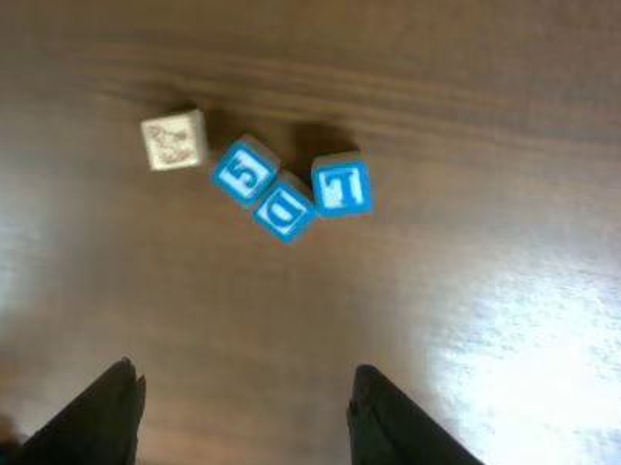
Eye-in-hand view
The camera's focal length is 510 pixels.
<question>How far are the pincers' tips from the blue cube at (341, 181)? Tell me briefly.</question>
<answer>Around 19.3 centimeters, I'd say.</answer>
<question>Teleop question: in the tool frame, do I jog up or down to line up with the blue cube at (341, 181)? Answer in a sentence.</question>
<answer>You'd move down.</answer>
